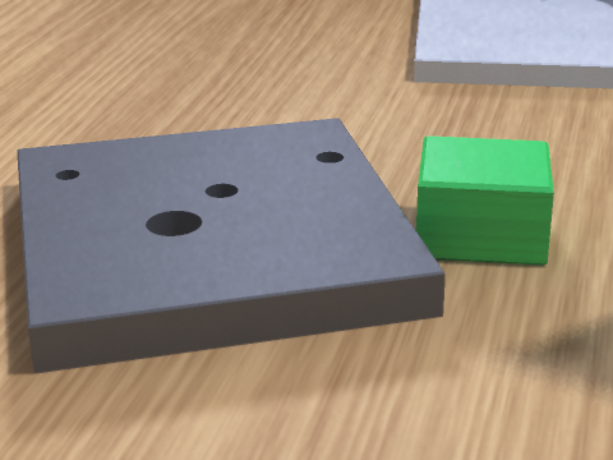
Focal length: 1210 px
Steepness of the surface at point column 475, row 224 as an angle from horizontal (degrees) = 90
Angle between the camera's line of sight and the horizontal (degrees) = 28
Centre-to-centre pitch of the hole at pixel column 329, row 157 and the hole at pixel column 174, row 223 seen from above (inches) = 2
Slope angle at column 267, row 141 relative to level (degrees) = 0
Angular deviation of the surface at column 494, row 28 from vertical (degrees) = 90
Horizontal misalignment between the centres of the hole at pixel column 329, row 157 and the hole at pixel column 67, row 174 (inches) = 3
